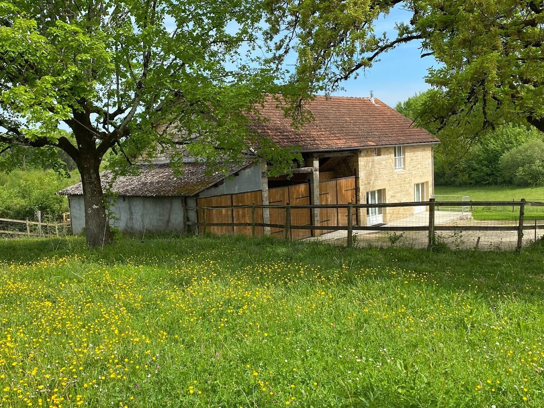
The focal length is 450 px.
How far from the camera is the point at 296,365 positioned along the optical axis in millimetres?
4848

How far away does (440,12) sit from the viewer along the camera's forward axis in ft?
37.7

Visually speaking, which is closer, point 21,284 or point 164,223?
point 21,284

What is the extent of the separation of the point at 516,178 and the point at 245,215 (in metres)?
47.0

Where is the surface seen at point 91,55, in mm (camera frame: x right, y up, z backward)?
(-4233, 3477, -10570)

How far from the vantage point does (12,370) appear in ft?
16.4

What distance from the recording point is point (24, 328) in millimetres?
6266

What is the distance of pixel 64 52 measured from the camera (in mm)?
10664

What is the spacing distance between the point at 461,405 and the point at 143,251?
9.73 meters

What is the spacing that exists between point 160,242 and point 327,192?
10063 mm

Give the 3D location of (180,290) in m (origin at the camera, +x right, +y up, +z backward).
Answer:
(-1.61, -1.52, -7.89)

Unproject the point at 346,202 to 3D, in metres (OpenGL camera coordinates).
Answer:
(3.82, 0.08, -23.22)

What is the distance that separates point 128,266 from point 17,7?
7.24 metres

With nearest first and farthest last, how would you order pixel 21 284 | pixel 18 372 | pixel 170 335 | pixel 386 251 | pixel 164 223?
pixel 18 372
pixel 170 335
pixel 21 284
pixel 386 251
pixel 164 223

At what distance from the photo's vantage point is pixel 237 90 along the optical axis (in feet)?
41.3

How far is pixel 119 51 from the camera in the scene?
1220 cm

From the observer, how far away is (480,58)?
30.6ft

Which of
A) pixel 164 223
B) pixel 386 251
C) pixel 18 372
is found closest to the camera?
pixel 18 372

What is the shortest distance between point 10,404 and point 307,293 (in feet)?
14.9

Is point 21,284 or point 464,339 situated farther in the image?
point 21,284

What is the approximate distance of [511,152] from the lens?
5447 cm

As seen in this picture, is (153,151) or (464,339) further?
(153,151)

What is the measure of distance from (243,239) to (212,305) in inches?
284
